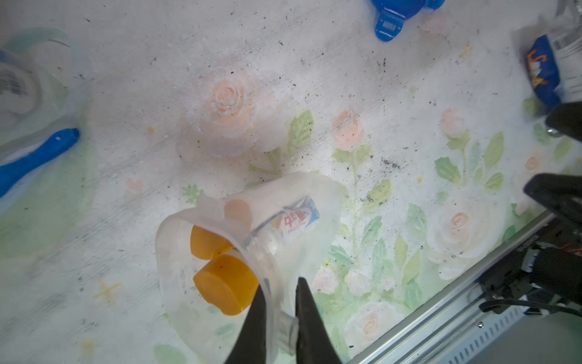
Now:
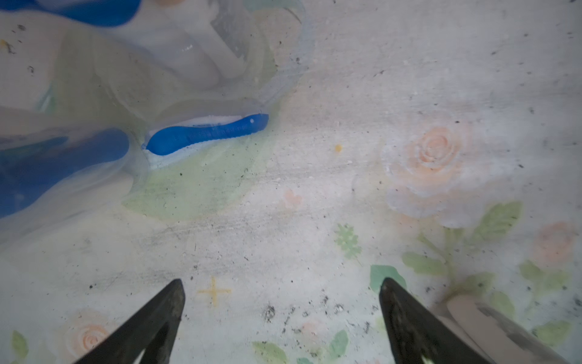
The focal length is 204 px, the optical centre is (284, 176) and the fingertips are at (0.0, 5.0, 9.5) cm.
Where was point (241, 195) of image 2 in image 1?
[89, 201]
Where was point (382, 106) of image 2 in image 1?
[168, 83]
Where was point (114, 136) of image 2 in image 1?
out of view
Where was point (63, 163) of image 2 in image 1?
out of view
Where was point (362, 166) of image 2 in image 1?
[177, 135]
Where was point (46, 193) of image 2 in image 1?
out of view
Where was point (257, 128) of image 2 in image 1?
[71, 142]
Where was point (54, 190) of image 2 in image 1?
out of view
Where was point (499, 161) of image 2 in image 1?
[277, 88]
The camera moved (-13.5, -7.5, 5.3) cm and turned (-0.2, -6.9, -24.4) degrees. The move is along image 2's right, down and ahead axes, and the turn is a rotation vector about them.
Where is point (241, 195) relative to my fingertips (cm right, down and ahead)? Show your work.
Same point in image 1: (89, 201)
Lens distortion: small
Corrected for the turn = (89, 201) rotated by (0.2, 6.9, 24.4) degrees = (137, 128)
Disparity in x = 137 − 241 = -104 px
Pixels from centre = 137 − 284 = -147 px
Depth = (focal length × move right − pixels from centre × move ahead) / disparity = (204 × (-13.5) − (-147) × 5.3) / (-104) = (-2754 − (-779.1)) / (-104) = -1974.9 / (-104) = 19.0 cm
Right of the camera ≈ -4.0 cm
Down from the camera ≈ 1.6 cm
Offset = (right, down, depth) − fingertips = (-4.0, 1.6, 19.0) − (0.0, 5.0, 9.5) = (-4.0, -3.4, 9.5) cm
Would the fingertips close on that exact spot? no
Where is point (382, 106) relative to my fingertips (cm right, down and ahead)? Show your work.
Same point in image 1: (168, 83)
Lens distortion: small
Corrected for the turn = (168, 83) rotated by (0.2, 6.9, 24.4) degrees = (243, 54)
Disparity in x = 243 − 382 = -139 px
Pixels from centre = 243 − 284 = -41 px
Depth = (focal length × move right − pixels from centre × move ahead) / disparity = (204 × (-13.5) − (-41) × 5.3) / (-139) = (-2754 − (-217.3)) / (-139) = -2536.7 / (-139) = 18.2 cm
Right of the camera ≈ 8.7 cm
Down from the camera ≈ -5.9 cm
Offset = (right, down, depth) − fingertips = (8.7, -5.9, 18.2) − (0.0, 5.0, 9.5) = (8.7, -10.9, 8.7) cm
Would the fingertips close on that exact spot? no
